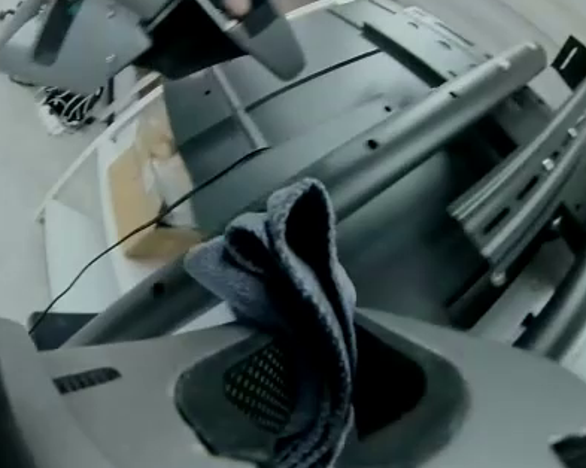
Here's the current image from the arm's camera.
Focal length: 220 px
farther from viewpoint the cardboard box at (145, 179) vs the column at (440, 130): The cardboard box.
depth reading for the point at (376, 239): 8.8 inches.
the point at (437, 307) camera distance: 7.6 inches.
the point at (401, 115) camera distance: 5.9 inches.
